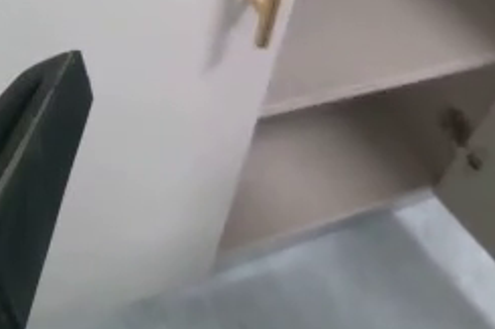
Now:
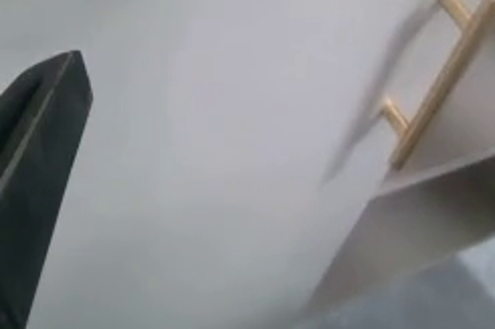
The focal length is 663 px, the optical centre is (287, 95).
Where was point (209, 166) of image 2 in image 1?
[85, 24]
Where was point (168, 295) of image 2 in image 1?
[76, 179]
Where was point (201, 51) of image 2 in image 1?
out of view
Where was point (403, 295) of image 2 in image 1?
[339, 249]
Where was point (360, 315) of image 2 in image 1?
[297, 265]
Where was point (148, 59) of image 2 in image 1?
out of view
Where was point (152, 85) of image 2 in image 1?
out of view
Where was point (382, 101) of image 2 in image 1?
out of view
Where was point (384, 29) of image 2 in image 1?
out of view
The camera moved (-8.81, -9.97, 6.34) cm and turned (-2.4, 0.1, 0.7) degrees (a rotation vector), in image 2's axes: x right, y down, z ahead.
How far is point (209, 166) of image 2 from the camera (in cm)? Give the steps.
Same point in image 1: (85, 24)
Lens distortion: small
Without the rotation = (85, 24) rotated by (2.4, -0.1, -0.7) degrees = (82, -2)
Disparity in y = -2 - 166 = -168 px
Pixels from centre = -2 - 95 = -97 px
Depth = (focal length * move down - pixels from centre * move ahead) / disparity = (663 * (-9.97) - (-97) * 6.34) / (-168) = (-6610.11 - (-614.98)) / (-168) = -5995.13 / (-168) = 35.7 cm
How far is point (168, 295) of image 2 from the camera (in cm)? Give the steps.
Same point in image 1: (76, 179)
Lens distortion: small
Without the rotation = (76, 179) rotated by (2.4, -0.1, -0.7) degrees = (77, 154)
Disparity in y = 154 - 295 = -141 px
Pixels from centre = 154 - 95 = 59 px
Depth = (focal length * move down - pixels from centre * move ahead) / disparity = (663 * (-9.97) - 59 * 6.34) / (-141) = (-6610.11 - 374.06) / (-141) = -6984.17 / (-141) = 49.5 cm
